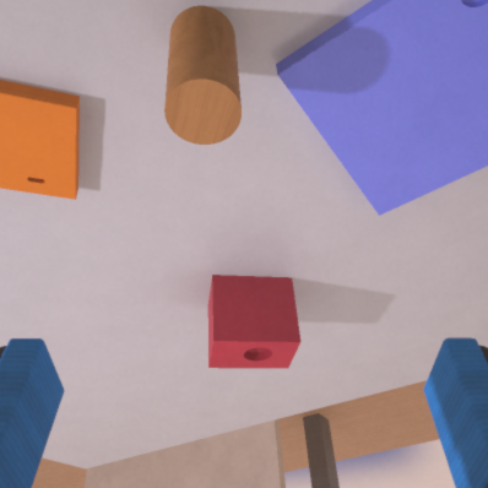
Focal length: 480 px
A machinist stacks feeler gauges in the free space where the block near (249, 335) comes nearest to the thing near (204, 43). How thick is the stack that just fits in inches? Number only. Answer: 9
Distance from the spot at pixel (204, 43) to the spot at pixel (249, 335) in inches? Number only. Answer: 10
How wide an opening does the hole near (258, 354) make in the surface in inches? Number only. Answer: 1
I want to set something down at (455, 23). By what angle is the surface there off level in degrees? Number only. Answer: 0
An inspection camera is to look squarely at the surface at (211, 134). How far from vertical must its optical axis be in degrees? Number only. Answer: 0
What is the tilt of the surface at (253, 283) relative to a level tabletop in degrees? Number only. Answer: 90
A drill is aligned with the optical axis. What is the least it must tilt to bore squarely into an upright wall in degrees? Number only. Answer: 40
